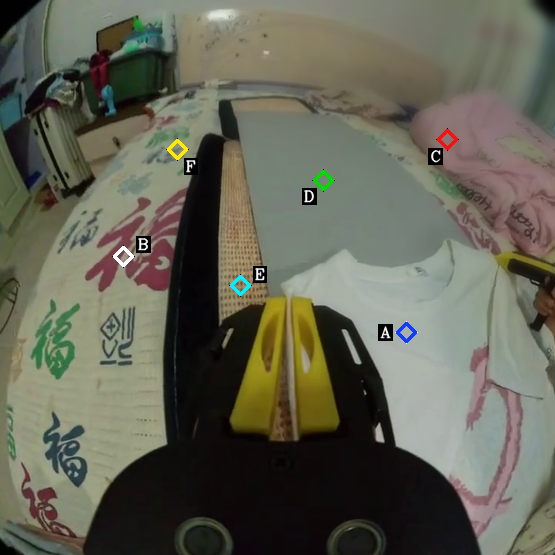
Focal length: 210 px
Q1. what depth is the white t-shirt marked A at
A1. About 21.9 cm.

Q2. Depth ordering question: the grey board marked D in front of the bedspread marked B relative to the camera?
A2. No

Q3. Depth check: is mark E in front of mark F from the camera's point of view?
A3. Yes

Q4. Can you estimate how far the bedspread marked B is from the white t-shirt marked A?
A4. It comes to 39.0 cm.

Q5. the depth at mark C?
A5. Around 57.3 cm.

